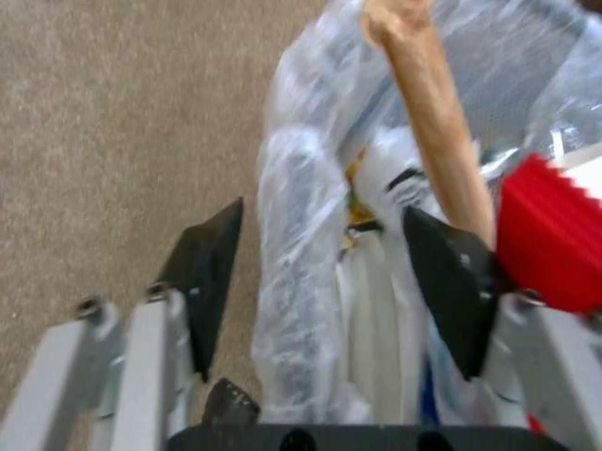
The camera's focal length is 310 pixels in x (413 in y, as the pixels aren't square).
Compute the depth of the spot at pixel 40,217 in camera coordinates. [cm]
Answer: About 31.9 cm
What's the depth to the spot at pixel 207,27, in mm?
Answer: About 440 mm
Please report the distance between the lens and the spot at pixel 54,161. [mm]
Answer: About 339 mm
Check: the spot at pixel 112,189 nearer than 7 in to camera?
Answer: No
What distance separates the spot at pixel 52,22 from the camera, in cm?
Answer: About 38.5 cm
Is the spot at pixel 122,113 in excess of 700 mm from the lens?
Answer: No
